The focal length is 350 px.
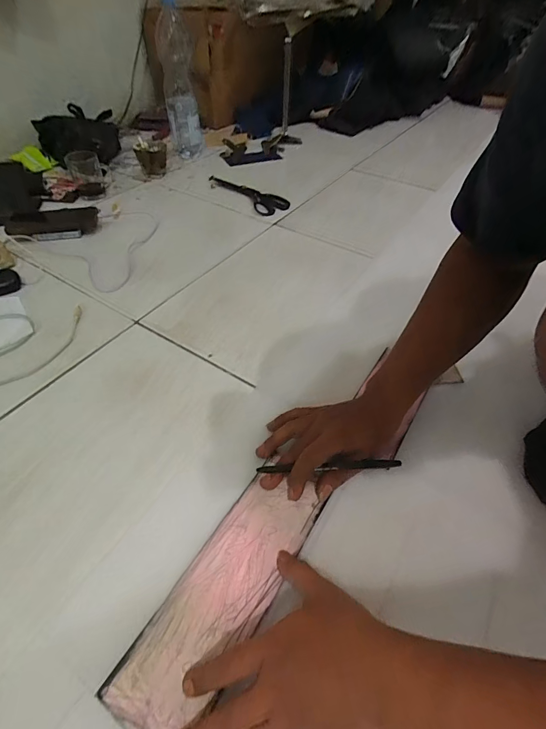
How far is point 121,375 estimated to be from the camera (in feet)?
1.608

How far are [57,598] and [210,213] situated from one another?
0.732 metres

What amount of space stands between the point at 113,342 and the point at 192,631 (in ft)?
1.270

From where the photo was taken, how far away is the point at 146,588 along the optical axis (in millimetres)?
321

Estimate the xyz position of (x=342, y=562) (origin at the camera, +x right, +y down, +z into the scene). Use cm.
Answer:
(6.7, 18.9, 33.9)

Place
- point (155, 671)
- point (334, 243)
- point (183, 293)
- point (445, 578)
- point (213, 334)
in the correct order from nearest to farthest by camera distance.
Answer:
point (155, 671)
point (445, 578)
point (213, 334)
point (183, 293)
point (334, 243)

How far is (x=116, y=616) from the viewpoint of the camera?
30.7 centimetres

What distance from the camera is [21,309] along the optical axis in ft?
1.848

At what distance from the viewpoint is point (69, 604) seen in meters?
0.313

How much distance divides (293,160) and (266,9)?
42.0cm

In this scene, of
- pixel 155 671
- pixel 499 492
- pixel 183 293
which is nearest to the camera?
pixel 155 671

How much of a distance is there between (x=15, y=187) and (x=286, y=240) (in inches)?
23.27

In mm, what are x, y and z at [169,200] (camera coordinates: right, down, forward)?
(-240, -379, 818)

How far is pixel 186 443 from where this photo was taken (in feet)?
1.400

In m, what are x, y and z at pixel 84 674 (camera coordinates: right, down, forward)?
(-0.150, 0.246, 0.281)

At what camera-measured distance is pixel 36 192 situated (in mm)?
801

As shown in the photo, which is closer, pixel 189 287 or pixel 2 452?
pixel 2 452

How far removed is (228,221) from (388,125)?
0.932m

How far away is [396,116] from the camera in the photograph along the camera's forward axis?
53.95 inches

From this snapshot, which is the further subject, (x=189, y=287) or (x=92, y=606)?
(x=189, y=287)

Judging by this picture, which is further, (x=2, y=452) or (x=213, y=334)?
(x=213, y=334)

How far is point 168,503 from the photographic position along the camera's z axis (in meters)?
0.379

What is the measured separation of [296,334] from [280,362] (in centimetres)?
6.2
